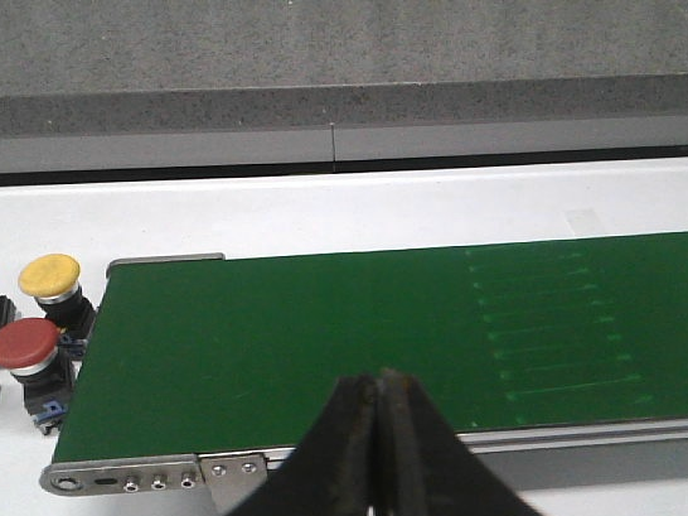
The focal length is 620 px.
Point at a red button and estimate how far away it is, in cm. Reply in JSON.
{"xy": [22, 343], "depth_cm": 36.9}
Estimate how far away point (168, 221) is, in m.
0.564
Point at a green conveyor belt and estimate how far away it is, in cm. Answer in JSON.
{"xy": [214, 356], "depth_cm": 37.0}
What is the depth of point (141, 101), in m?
0.545
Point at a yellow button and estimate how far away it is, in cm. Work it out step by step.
Position in the image: (49, 276)
Edges: (20, 275), (78, 275)
Span in the image = 78 - 20 = 58 px
True span ≈ 3.7 cm
Depth = focal length * true span / span in the image = 620 * 3.7 / 58 = 39.6 cm
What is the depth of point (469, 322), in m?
0.387
